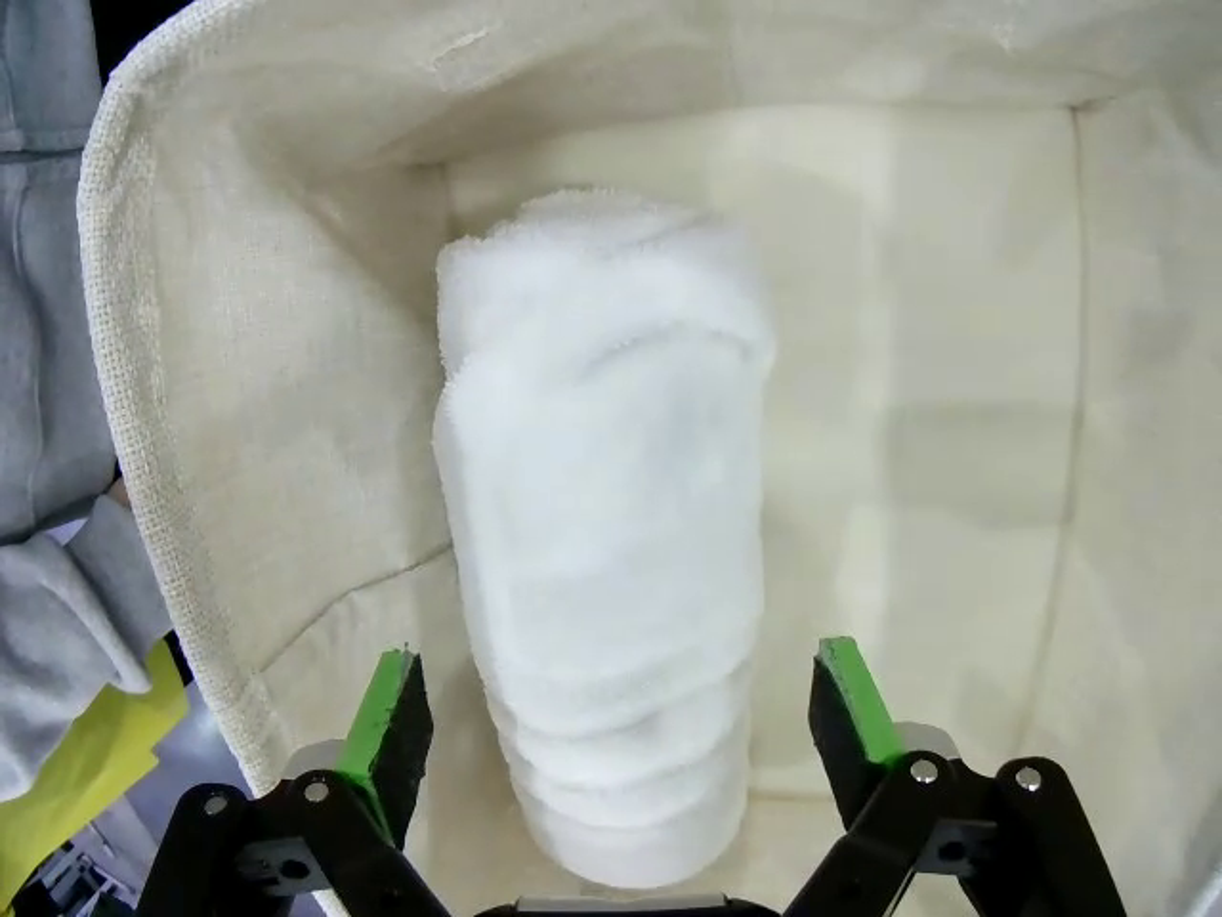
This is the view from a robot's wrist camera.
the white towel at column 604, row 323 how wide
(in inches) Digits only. 3.1
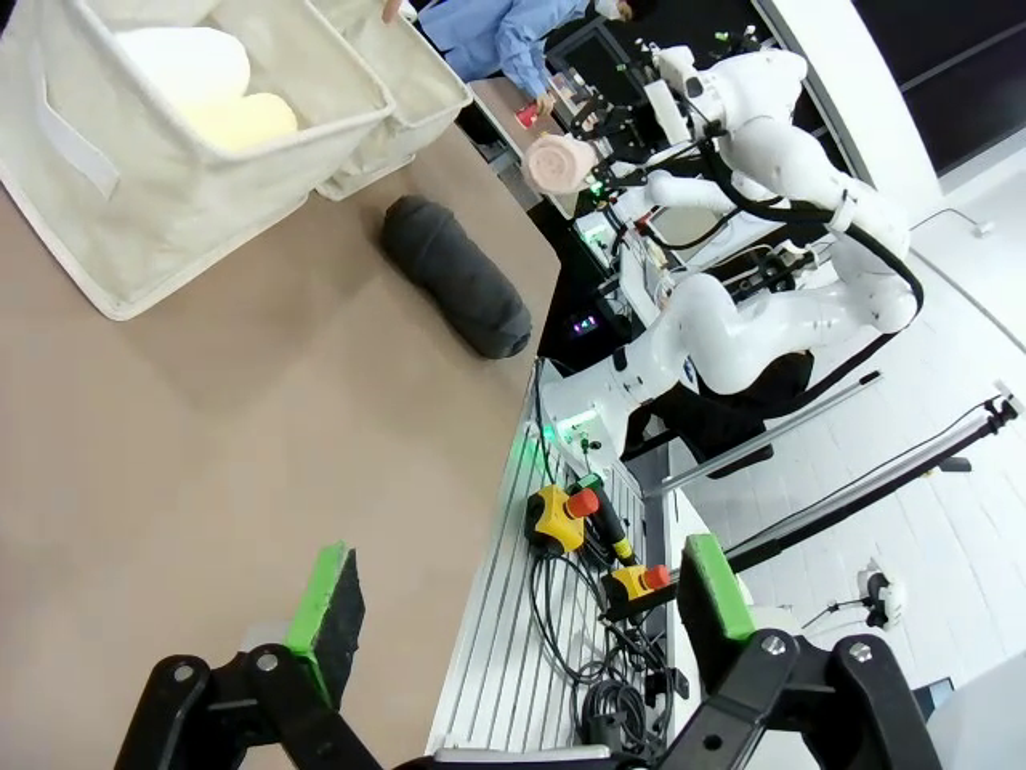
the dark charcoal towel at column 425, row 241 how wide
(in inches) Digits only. 2.8
